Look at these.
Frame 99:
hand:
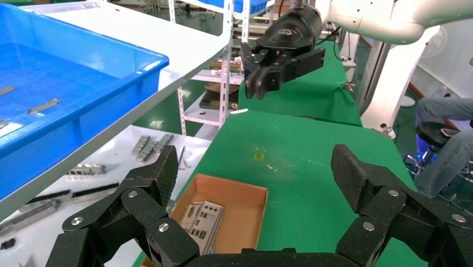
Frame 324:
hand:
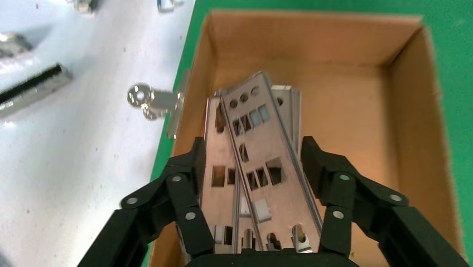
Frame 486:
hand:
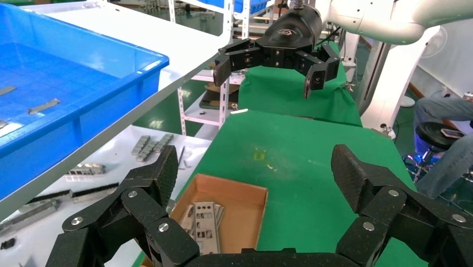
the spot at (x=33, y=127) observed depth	23.9cm
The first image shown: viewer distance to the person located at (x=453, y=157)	147.8cm
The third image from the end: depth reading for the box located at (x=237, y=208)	57.5cm
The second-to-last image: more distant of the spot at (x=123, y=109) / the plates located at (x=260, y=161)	the spot at (x=123, y=109)
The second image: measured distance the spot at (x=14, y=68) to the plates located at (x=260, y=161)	49.0cm
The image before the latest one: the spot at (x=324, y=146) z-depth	22.1cm
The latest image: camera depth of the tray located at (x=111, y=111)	35.0cm
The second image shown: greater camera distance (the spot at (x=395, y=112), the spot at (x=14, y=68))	the spot at (x=14, y=68)
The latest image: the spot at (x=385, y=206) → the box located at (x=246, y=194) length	50.3cm
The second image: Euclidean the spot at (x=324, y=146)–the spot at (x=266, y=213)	8.4cm
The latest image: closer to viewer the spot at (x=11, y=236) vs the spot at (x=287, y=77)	the spot at (x=11, y=236)
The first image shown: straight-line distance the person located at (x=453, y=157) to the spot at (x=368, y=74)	75.9cm
